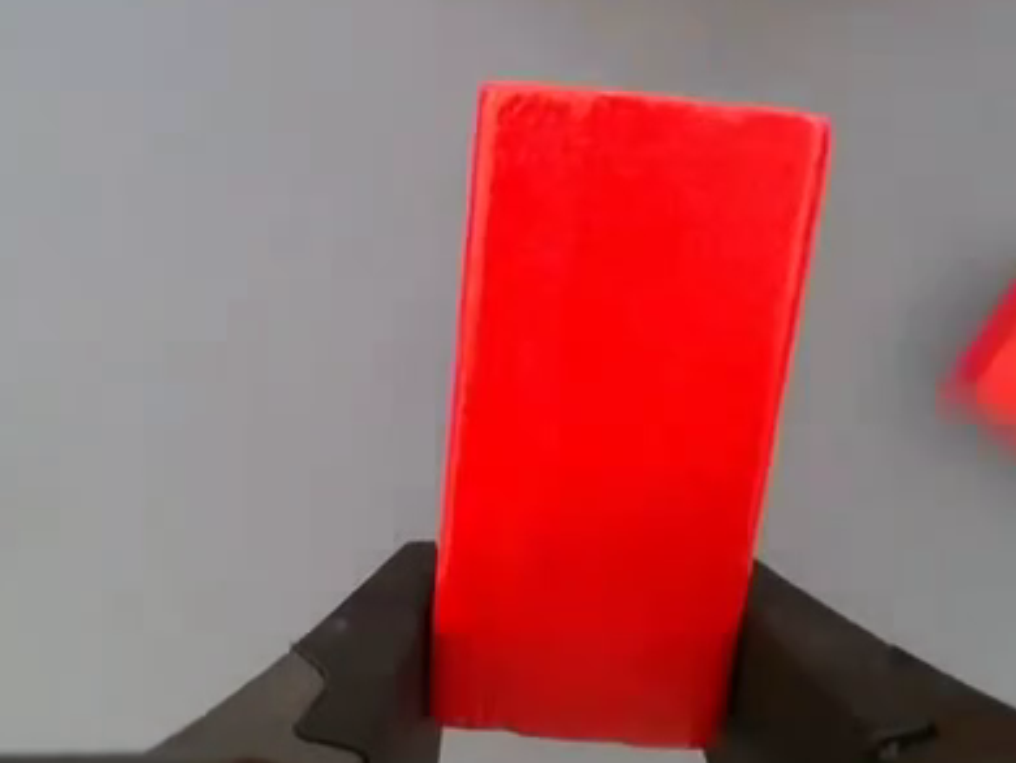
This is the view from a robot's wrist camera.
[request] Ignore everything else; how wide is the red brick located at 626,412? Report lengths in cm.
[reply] approximately 3.0 centimeters
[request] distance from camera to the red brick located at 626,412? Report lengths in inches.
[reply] approximately 3.1 inches
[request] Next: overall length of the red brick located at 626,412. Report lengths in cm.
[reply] approximately 6.2 centimeters
